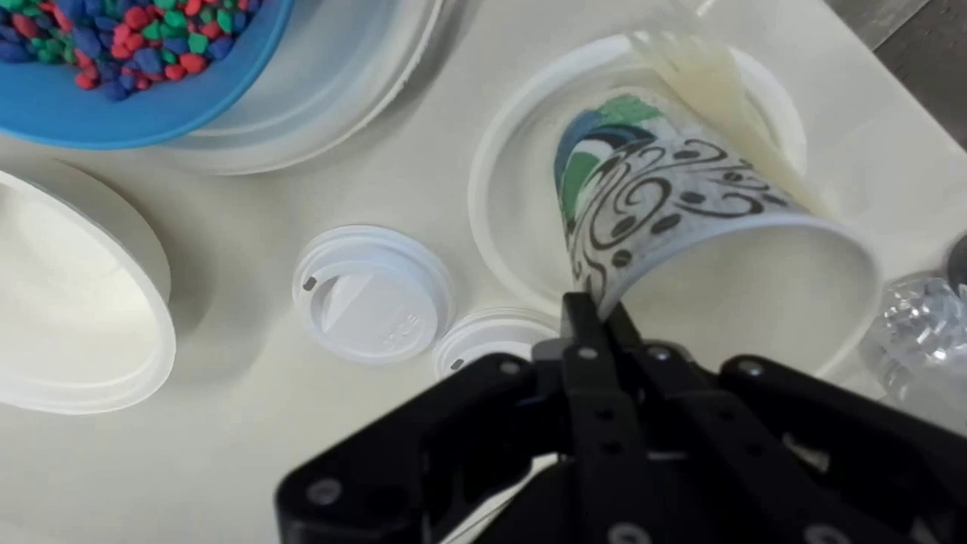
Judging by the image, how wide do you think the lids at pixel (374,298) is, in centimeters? ~8.4 centimeters
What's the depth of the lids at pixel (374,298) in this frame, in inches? ~11.7 inches
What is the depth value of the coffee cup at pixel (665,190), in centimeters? ~15.6 centimeters
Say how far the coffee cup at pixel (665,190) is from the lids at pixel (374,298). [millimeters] ~183 millimeters
